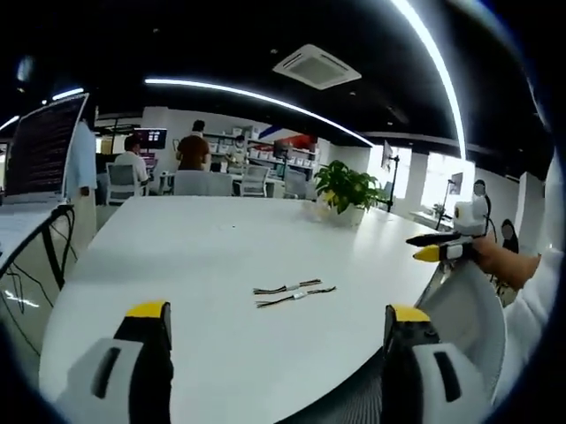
[request] Tell me how far into the scene the spot at pixel [341, 345] sits, measured from the camera. Round it.
[reply] roughly 23 centimeters
[request] I need the depth offset of the spot at pixel [334, 124] relative to the white desk seen at [212, 247], please. Round it.
[reply] roughly 460 centimeters
[request] Tell which is farther away: the spot at pixel [165, 282] or the spot at pixel [180, 155].
[reply] the spot at pixel [180, 155]
[request] What's the depth to the spot at pixel [399, 202]? Round it.
[reply] roughly 498 centimeters
[request] distance camera the spot at pixel [285, 185]
Round it.
[reply] roughly 366 centimeters
[request] What's the z-distance of the spot at pixel [256, 108] from the camera? Round it.
[reply] roughly 498 centimeters
